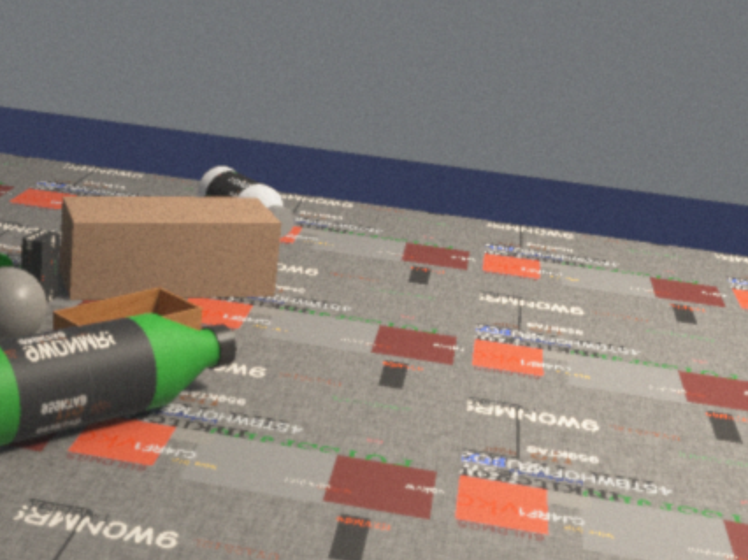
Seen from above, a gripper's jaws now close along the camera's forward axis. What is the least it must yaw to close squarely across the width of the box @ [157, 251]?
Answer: 21°
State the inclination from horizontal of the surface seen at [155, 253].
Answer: 90°
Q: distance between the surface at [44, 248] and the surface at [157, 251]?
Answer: 0.09 meters
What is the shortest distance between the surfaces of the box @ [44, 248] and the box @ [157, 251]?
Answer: 0.01 meters
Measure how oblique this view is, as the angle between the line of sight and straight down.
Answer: 71°
